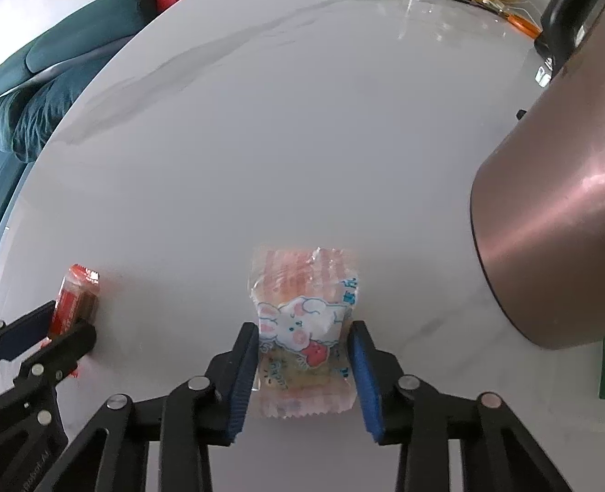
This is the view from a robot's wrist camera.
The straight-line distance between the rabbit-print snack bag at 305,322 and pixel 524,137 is 13.1 centimeters.
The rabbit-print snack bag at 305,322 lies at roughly 10.6 centimeters from the camera.
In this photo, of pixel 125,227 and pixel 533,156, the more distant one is pixel 125,227.
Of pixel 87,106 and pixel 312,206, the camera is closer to pixel 312,206.
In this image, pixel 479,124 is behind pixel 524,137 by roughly 7.8 centimeters.
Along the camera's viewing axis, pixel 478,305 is 12.6 centimeters out.
